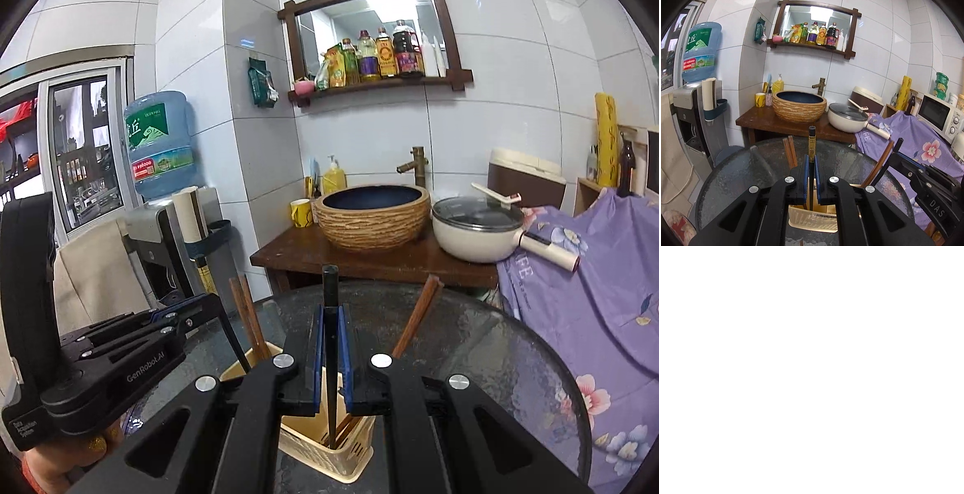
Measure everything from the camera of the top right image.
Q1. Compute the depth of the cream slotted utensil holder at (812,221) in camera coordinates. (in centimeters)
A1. 17.2 centimeters

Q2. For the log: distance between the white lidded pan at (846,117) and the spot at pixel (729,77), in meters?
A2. 0.799 meters

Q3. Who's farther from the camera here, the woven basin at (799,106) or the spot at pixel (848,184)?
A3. the woven basin at (799,106)

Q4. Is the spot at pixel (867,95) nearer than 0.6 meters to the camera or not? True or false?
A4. false

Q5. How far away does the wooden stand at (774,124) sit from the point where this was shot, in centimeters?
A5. 67.7 centimeters

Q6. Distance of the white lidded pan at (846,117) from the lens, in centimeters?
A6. 66.1 centimeters

